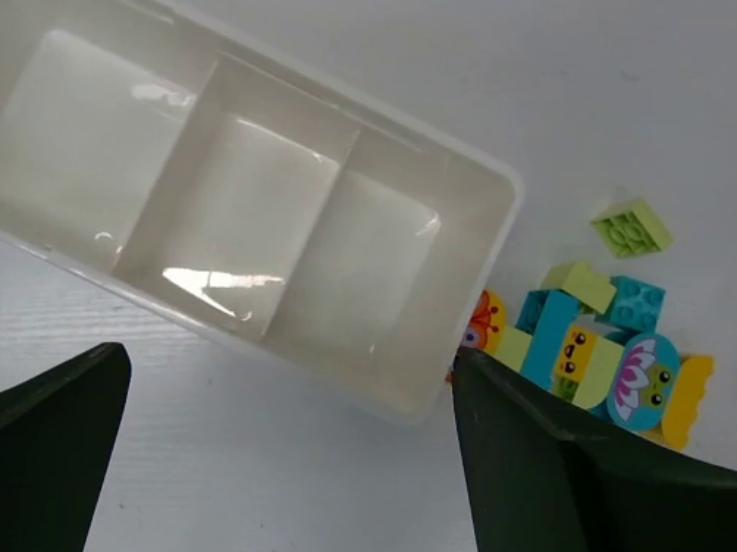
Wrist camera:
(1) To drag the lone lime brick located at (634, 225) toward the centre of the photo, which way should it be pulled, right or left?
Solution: left
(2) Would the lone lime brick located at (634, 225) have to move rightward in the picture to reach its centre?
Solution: no
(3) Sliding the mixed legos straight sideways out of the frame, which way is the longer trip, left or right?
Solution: left
